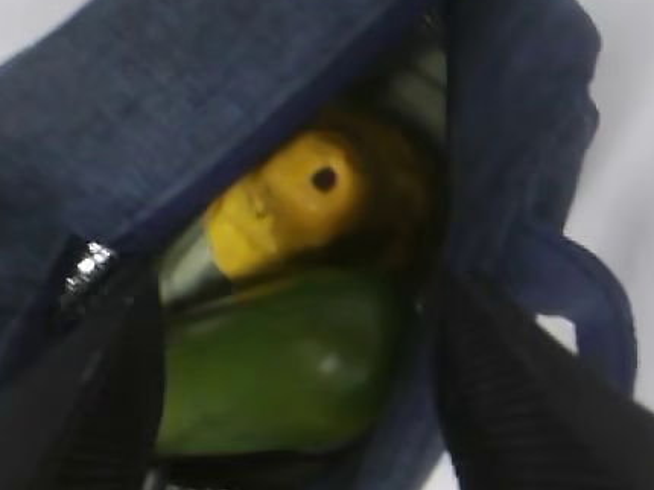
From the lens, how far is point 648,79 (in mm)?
315

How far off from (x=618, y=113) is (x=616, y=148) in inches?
0.61

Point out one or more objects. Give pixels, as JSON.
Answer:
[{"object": "cucumber", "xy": [276, 365]}]

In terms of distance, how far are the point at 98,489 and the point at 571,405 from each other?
0.05 metres

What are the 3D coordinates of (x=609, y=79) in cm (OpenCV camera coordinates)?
(12.0, -7.0, 31.7)

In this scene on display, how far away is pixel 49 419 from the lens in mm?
80

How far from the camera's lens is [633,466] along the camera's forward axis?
2.84 inches

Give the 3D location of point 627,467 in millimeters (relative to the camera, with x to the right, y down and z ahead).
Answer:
(27, 20, 72)

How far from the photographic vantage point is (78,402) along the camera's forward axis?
8.3 centimetres

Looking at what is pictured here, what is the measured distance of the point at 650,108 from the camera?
31.3 centimetres

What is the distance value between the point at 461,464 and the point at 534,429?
0.03m

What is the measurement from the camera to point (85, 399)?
3.31 inches

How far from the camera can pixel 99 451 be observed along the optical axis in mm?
89

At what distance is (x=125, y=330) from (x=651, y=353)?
0.849 ft

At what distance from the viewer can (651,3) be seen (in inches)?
12.57
